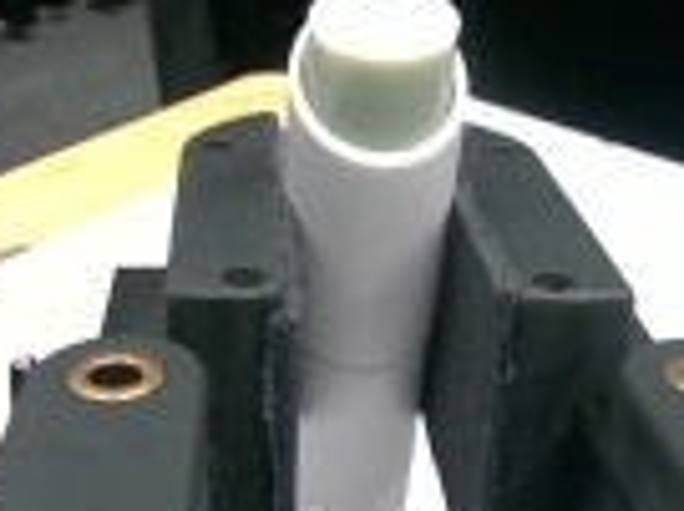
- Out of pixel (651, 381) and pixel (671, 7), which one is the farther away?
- Pixel (671, 7)
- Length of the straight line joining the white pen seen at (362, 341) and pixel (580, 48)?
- Roughly 95.9 cm
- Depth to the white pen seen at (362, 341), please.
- Roughly 10.0 cm
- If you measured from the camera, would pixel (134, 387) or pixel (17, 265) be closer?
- Pixel (134, 387)
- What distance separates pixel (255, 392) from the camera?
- Roughly 8.1 cm
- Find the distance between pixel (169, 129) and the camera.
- Roughly 58.6 cm
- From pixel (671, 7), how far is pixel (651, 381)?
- Roughly 91.5 cm
